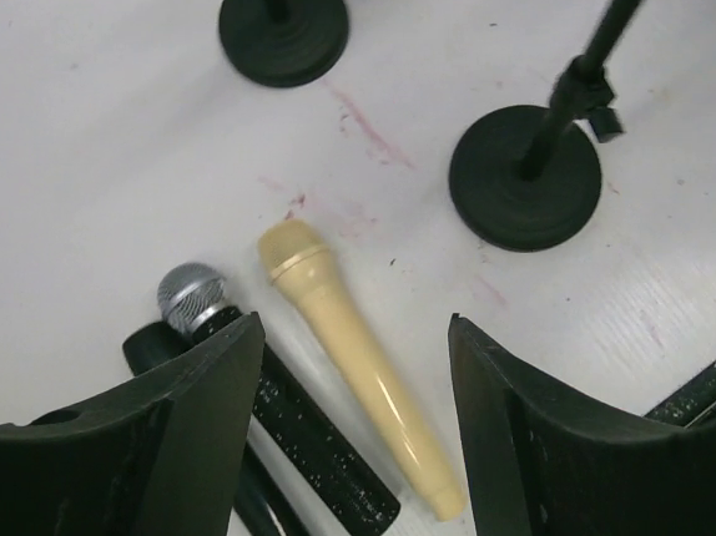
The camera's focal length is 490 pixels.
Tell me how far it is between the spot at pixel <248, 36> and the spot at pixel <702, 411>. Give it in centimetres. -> ~45.2 cm
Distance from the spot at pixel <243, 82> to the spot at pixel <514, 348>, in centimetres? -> ~30.7 cm
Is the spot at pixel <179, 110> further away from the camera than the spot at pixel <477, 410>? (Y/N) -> Y
